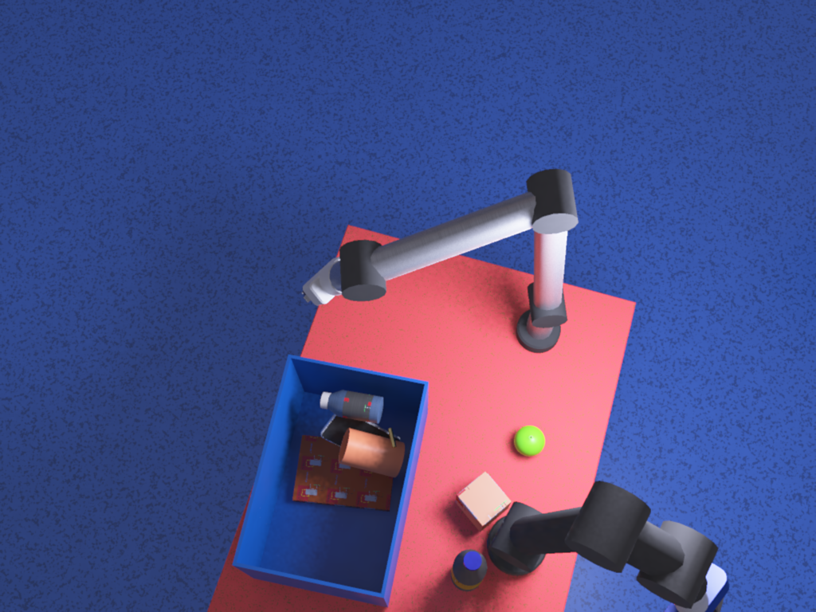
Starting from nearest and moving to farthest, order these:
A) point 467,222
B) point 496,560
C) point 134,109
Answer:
1. point 467,222
2. point 496,560
3. point 134,109

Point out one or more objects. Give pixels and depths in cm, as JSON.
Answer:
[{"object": "book", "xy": [337, 479], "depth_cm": 184.1}, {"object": "bottle", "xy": [354, 406], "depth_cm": 172.1}]

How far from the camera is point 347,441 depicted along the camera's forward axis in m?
1.79

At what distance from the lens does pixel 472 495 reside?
5.810 ft

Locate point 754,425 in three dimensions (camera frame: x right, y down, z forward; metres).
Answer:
(0.968, 0.335, 2.657)

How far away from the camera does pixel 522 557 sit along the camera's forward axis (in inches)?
64.80

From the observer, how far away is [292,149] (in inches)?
118.24

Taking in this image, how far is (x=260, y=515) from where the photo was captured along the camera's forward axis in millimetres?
1715

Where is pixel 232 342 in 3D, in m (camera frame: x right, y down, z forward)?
(-0.512, 0.106, 2.768)

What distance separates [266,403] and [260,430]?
80 mm

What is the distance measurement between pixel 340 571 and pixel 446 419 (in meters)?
0.36

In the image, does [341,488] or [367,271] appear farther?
[341,488]

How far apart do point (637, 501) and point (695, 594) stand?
0.18 metres

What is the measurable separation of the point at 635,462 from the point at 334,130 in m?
1.38

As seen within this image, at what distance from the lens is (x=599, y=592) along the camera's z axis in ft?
8.20

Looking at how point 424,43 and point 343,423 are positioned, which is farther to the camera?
point 424,43

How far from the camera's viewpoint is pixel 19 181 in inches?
117.07

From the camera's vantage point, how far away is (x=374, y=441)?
174.5cm
